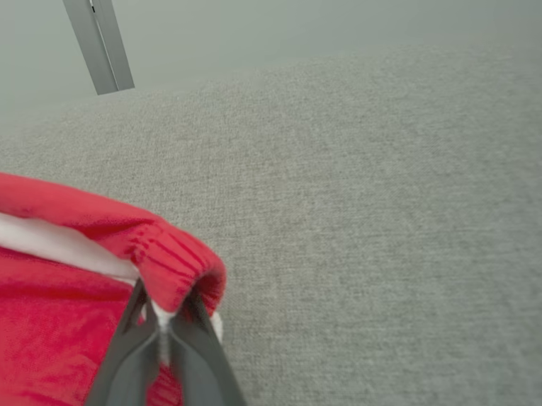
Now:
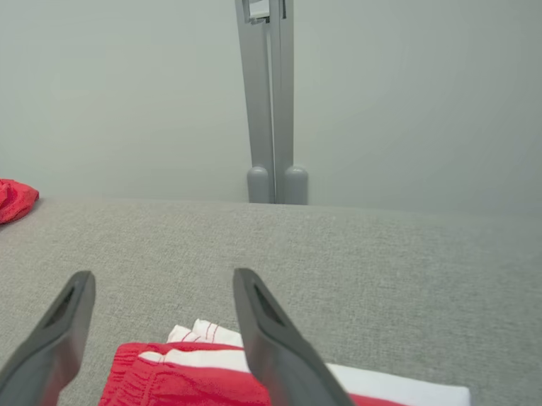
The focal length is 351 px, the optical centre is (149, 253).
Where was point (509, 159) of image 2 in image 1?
[305, 51]
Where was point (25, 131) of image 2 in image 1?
out of view
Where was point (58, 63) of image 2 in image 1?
out of view
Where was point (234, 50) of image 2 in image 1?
out of view
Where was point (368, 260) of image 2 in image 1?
[153, 96]
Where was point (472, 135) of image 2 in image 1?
[271, 32]
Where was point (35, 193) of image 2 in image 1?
out of view
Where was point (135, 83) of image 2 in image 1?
out of view
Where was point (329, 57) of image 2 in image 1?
out of view
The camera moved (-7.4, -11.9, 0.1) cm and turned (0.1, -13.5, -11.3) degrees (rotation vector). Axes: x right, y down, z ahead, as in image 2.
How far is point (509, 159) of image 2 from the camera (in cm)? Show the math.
In image 1: (305, 51)
Lens distortion: too large to triangulate
Depth by eye ≈ 44.9 cm
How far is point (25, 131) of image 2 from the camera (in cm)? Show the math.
In image 1: out of view, so can't triangulate
Depth by eye ≈ 84.2 cm
